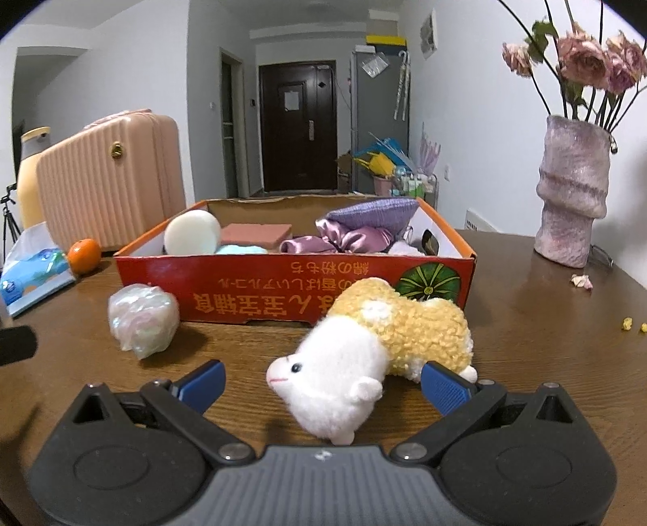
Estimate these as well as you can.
Camera distance of the white round sponge seen at [192, 238]? Give it in meters. Looks like 0.293 metres.
From where this photo was taken, how far away is the purple vase seen at [572, 190]? Give it in meters. That's 0.321 metres.
How much distance lies between the white round sponge seen at [192, 238] and the purple vase seen at [572, 190], point to point? Give it in meters. It comes to 0.525 metres.
Please compare pixel [187, 160] and the red cardboard box seen at [259, 283] and say which is nearer to the camera. Closer: the red cardboard box seen at [259, 283]
Kindly provide the distance between pixel [85, 193] and pixel [250, 154]. Give it in meters. It comes to 3.972 metres.
Give me the difference in range between pixel [250, 154] and pixel [461, 210], the first being farther. Give it in meters. That's about 2.449 metres.
which is nearer, pixel [276, 322] or pixel [353, 334] Pixel [353, 334] is closer.
Would you say pixel [85, 193] or pixel [275, 145] is farther from the camera? Pixel [275, 145], I'd say.
